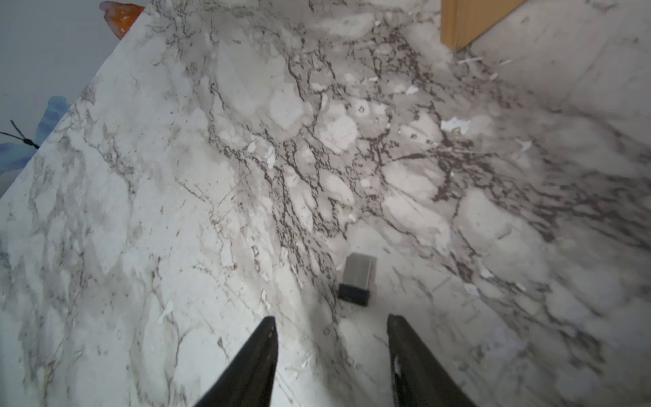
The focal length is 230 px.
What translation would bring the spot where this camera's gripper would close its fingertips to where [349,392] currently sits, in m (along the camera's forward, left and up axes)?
(0.005, -0.009, -0.027)

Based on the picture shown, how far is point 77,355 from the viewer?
0.16 m

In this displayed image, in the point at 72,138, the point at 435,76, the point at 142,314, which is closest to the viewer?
the point at 435,76

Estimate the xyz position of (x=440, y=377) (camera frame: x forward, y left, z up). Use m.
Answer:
(0.065, -0.032, -0.046)

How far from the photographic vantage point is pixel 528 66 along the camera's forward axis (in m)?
0.11

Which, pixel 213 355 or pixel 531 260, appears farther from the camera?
pixel 213 355

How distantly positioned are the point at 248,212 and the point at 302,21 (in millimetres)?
132

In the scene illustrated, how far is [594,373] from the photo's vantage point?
7.6cm

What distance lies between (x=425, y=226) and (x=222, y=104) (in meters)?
0.16

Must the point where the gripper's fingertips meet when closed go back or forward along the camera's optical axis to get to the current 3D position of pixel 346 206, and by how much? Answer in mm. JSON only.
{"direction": "forward", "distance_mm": 25}

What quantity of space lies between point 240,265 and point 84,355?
13.8 centimetres

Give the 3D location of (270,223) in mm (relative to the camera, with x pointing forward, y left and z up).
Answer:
(133, 33, -12)

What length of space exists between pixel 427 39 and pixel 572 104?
73mm

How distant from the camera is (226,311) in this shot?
13.0cm

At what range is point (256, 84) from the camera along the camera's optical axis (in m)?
0.16

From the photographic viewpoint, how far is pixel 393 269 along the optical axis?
10.5cm

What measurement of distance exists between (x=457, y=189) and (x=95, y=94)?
0.35 meters

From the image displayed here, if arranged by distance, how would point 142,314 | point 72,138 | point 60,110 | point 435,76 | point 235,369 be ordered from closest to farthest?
point 235,369 < point 435,76 < point 142,314 < point 72,138 < point 60,110

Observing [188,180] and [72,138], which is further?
[72,138]

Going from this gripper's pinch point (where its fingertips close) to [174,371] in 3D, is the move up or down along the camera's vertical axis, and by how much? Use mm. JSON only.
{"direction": "down", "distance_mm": 41}

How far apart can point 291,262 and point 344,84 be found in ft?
0.34

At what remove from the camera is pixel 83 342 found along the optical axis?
163 millimetres

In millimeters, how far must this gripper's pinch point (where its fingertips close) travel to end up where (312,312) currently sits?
20

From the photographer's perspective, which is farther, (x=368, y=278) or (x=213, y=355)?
(x=213, y=355)

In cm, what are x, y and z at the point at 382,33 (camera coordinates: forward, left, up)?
(13.8, -3.3, 9.5)

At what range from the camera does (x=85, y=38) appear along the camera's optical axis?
0.28 metres

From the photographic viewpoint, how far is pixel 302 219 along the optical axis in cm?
12.7
